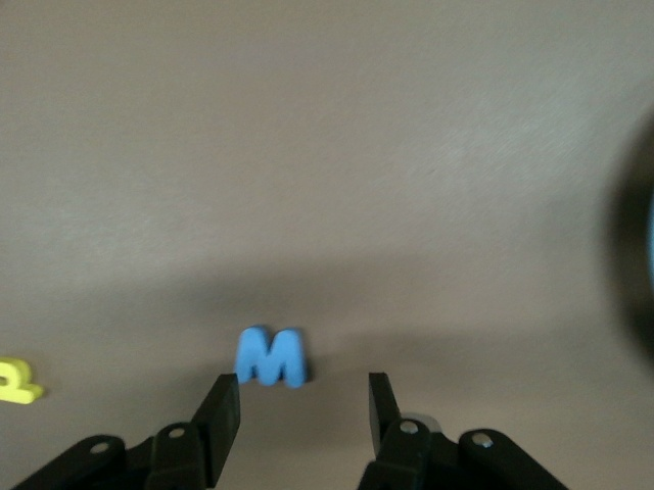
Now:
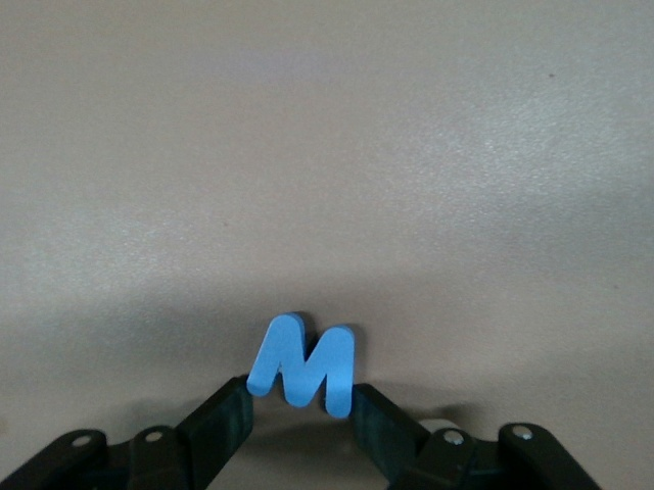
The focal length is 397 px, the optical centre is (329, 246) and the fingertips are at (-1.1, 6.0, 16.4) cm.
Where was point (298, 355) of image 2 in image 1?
[263, 352]
